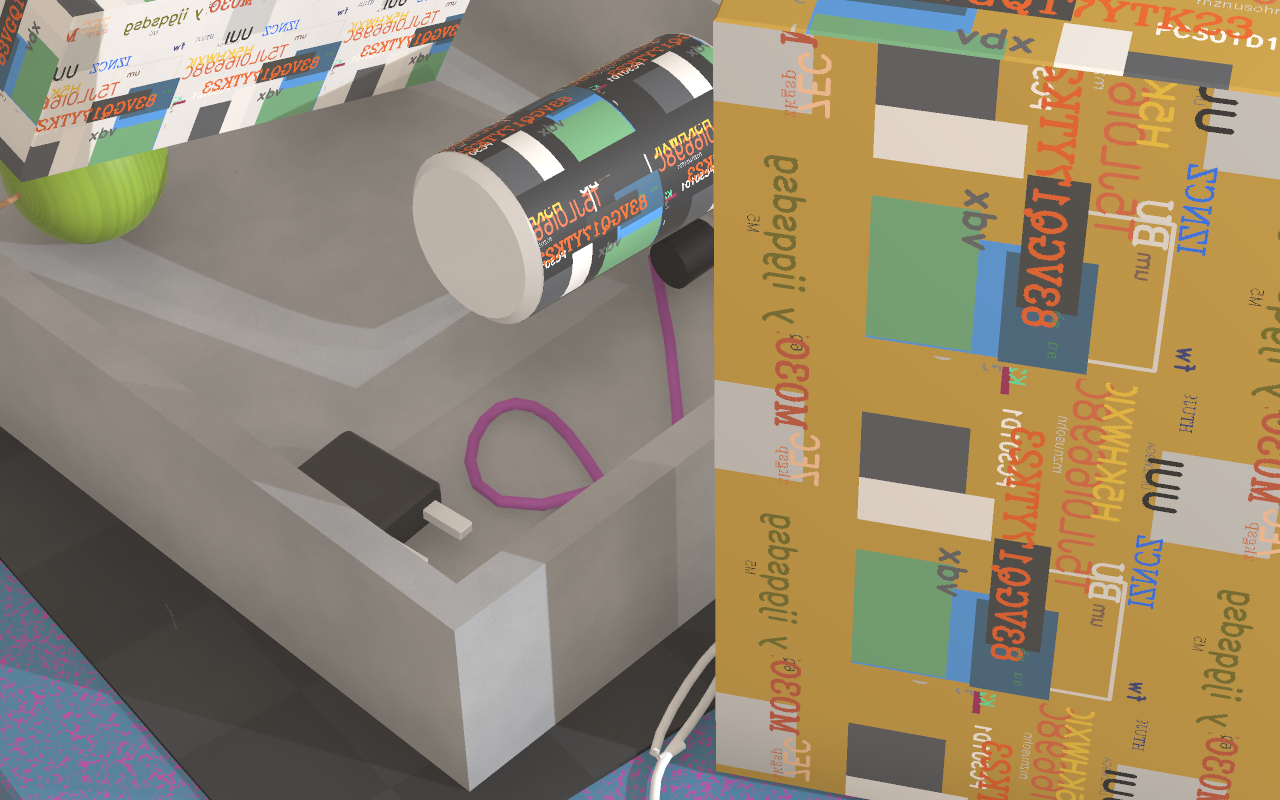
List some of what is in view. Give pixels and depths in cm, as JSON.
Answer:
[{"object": "can", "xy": [572, 181], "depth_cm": 100.8}]

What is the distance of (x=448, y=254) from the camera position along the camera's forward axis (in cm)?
103.1

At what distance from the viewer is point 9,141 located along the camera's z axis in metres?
1.018

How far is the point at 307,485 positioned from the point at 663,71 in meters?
0.230

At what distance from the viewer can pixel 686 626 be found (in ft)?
3.165

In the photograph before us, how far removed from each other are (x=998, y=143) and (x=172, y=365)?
1.404ft

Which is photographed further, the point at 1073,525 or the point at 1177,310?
the point at 1073,525

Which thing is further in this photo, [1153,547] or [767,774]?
[767,774]

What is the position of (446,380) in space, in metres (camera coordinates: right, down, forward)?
(-0.070, -0.007, 1.051)

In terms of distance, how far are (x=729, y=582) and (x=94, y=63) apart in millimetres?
309

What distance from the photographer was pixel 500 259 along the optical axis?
1.009 meters

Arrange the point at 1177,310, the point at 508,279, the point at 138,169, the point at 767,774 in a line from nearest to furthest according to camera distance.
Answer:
the point at 1177,310 → the point at 767,774 → the point at 508,279 → the point at 138,169

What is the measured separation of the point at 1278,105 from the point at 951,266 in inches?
3.93

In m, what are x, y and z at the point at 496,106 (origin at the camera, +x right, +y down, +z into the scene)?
(-0.058, -0.118, 1.169)

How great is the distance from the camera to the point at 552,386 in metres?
1.047

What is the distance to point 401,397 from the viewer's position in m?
1.045

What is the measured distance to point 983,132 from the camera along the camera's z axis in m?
0.722

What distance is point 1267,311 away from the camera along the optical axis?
738mm
